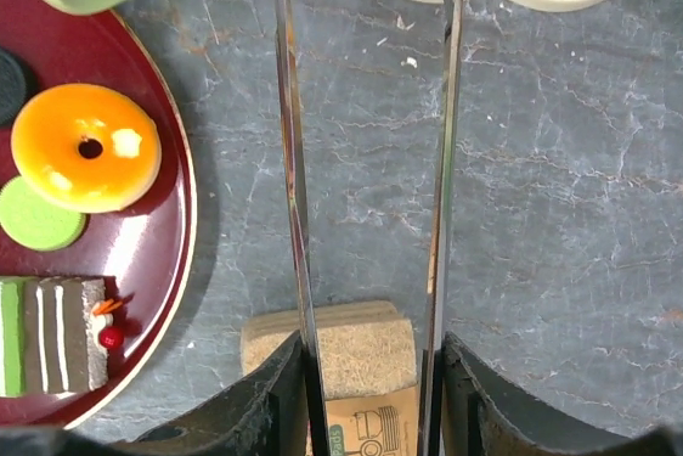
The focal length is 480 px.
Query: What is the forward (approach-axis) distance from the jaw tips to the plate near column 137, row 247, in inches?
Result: The plate near column 137, row 247 is 4.8 inches ahead.
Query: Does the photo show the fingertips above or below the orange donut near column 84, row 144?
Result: In the photo, the fingertips are below the orange donut near column 84, row 144.
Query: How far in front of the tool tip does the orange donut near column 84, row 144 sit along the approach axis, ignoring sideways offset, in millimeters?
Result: About 144 millimeters, forward only.
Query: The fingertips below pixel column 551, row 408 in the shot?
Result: No.
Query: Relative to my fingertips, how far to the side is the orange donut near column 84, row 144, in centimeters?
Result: Probably 15.8 centimeters to the left.
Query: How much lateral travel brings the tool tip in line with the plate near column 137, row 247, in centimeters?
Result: That's 14.5 centimeters to the left.
